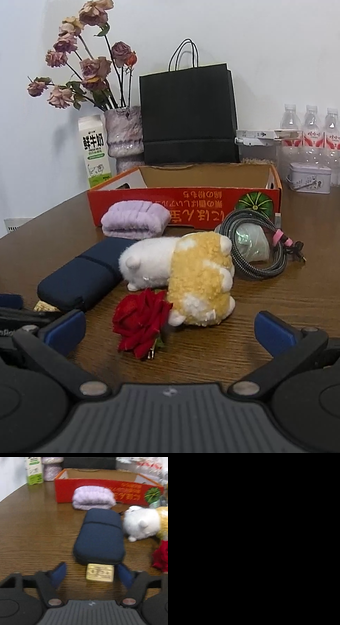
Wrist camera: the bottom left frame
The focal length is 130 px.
Does the camera see the small tan block at column 100, row 572 at a greater distance than the spot at pixel column 50, row 541?

no

I'm trying to figure out if the navy pouch at column 100, row 539 or the brown table at column 16, row 531 is closer to the camera. Which?

It's the navy pouch.

Determine whether the spot at pixel column 56, row 465 is located at a distance greater than 50 inches from the camera.

no

What's the as-the-crow-flies distance from the brown table at column 16, row 531 to the small tan block at column 100, row 572? Report lengths in inches.

They're about 7.7 inches apart.

How far into the scene is the spot at pixel column 163, row 528, counting from the camera? Report lengths in inches.

Approximately 7.3 inches.

